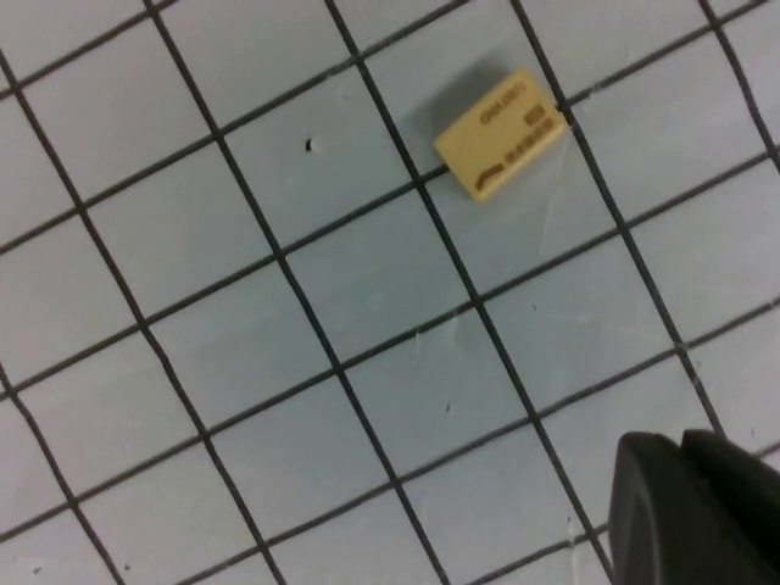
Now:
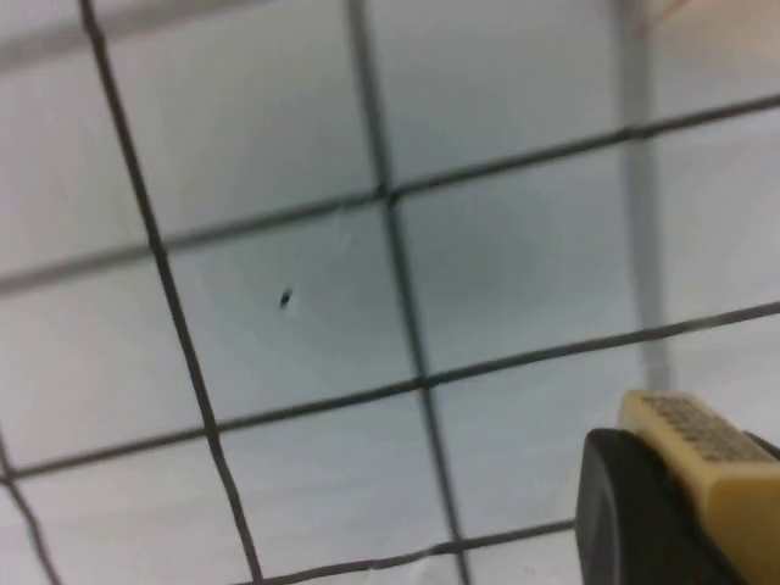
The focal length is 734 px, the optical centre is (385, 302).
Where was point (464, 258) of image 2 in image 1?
[434, 80]
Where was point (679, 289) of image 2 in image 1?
[596, 65]
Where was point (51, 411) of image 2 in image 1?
[156, 272]
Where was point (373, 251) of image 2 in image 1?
[366, 90]
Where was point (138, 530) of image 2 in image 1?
[237, 355]
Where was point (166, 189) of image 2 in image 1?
[208, 79]
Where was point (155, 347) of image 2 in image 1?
[223, 204]
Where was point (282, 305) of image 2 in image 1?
[308, 148]
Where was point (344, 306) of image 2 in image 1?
[354, 138]
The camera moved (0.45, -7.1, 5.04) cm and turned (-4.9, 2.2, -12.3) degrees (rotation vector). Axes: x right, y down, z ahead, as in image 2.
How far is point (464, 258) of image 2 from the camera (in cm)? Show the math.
Match in image 1: (434, 80)
Lens distortion: small
With the camera's turn undone = (434, 80) rotated by (4.9, -2.2, 12.3) degrees = (461, 24)
Shift in y = 24 - 258 = -234 px
Pixels from centre = 24 - 302 = -278 px
Depth = (focal length * move down - pixels from centre * move ahead) / shift = (734 * (-7.1) - (-278) * 5.04) / (-234) = (-5211.4 - (-1401.12)) / (-234) = -3810.28 / (-234) = 16.3 cm
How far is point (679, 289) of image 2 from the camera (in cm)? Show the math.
Match in image 1: (596, 65)
Lens distortion: small
With the camera's turn undone = (596, 65) rotated by (4.9, -2.2, 12.3) degrees = (625, 46)
Shift in y = 46 - 289 = -243 px
Pixels from centre = 46 - 302 = -256 px
Depth = (focal length * move down - pixels from centre * move ahead) / shift = (734 * (-7.1) - (-256) * 5.04) / (-243) = (-5211.4 - (-1290.24)) / (-243) = -3921.16 / (-243) = 16.1 cm
